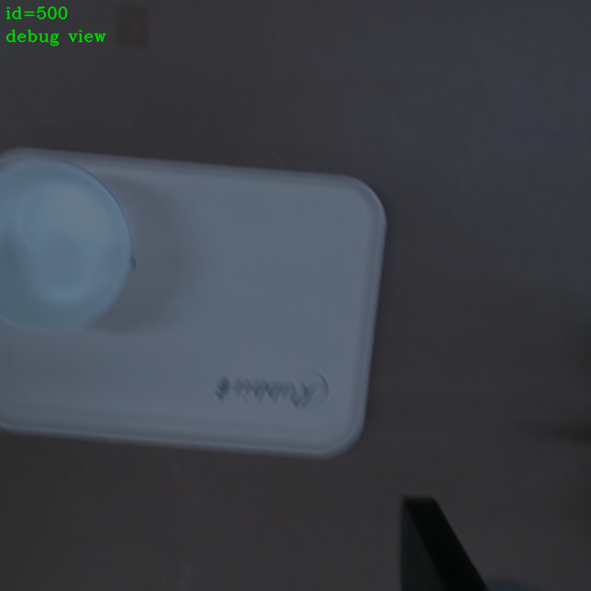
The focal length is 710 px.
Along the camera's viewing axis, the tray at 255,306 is 22 inches out.
